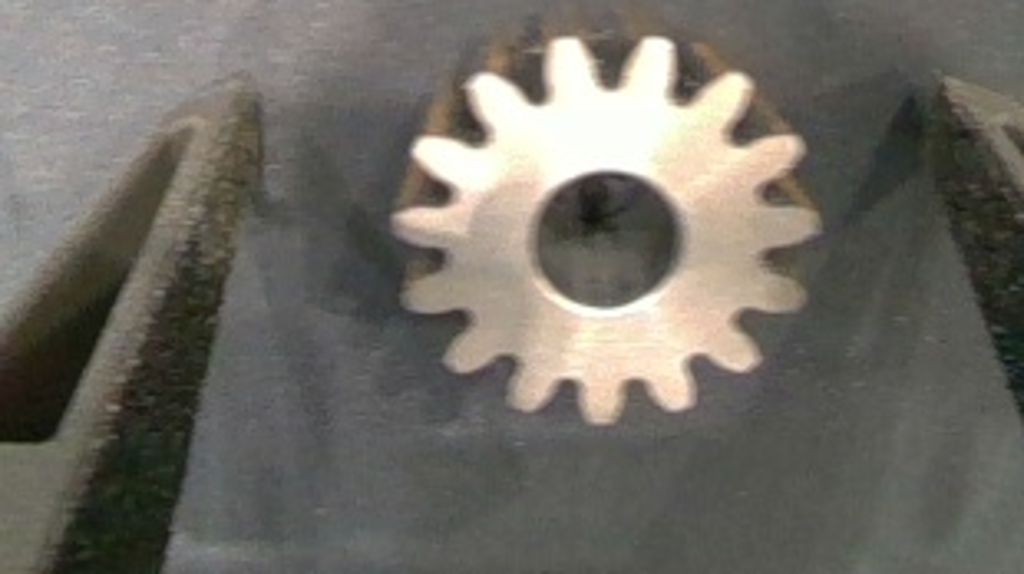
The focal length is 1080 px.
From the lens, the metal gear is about 0.106 m away.
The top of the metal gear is 0.024 m above the work surface.
